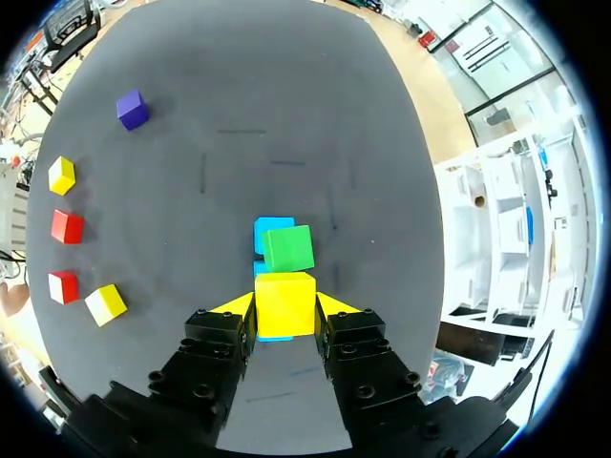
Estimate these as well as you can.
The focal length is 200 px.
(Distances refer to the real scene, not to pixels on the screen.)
distance the point at [362, 216] to the point at [257, 235]: 4.8 inches.
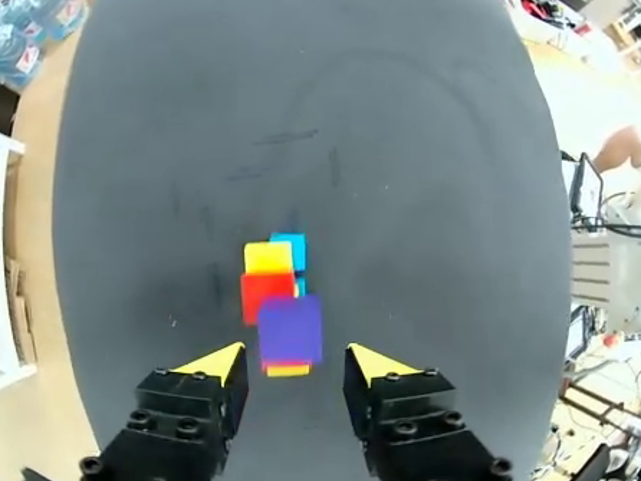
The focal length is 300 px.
distance the point at [188, 151] to the point at [404, 208]: 9.0 inches.
